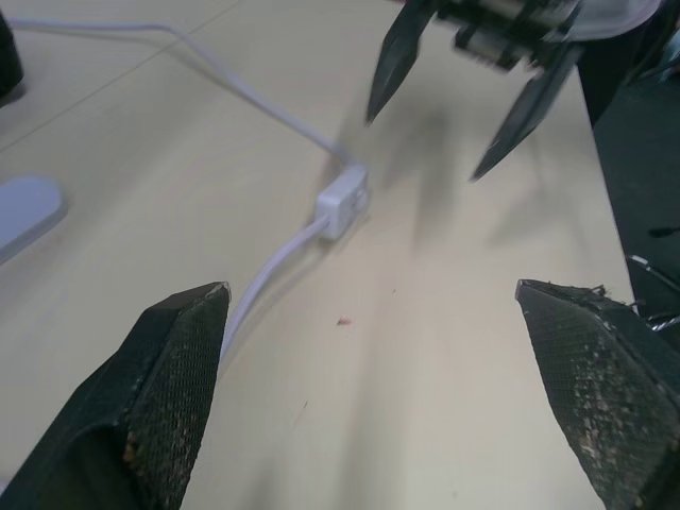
Between the surface at [170, 330] and the surface at [431, 284], the object deeper in the scene is the surface at [431, 284].
From the lens, the surface at [62, 234] is about 218 mm away.
The extra depth of the surface at [449, 121] over the surface at [643, 466] is 279 mm.
Of the surface at [159, 375] and the surface at [134, 98], nearest the camera position is the surface at [159, 375].
From the surface at [159, 375] to the surface at [170, 330] it is 9 mm.
